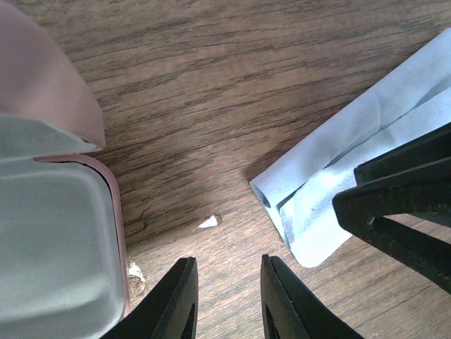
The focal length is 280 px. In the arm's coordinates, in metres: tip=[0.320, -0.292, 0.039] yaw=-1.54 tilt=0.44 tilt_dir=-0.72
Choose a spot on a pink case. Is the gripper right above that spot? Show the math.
Pink case: pixel (49, 239)
Where the gripper would land: (209, 242)
Offset right in the picture ≈ -0.062 m
Offset up in the picture ≈ 0.009 m
Picture right, in the arm's axes = (cos(yaw), sin(yaw)) = (cos(-1.54), sin(-1.54)) = (0.031, -1.000)
Picture up, in the arm's axes = (-sin(yaw), cos(yaw)) = (1.000, 0.031)
Move = offset right · picture right + offset up · picture up = -0.062 · (0.031, -1.000) + 0.009 · (1.000, 0.031) = (0.007, 0.062) m
New position = tip + move = (0.320, -0.292) + (0.007, 0.062) = (0.327, -0.230) m
Distance to move = √(0.007² + 0.062²) = 0.062 m
Lined up (within 0.02 m)? 0.062 ≥ 0.02, so no
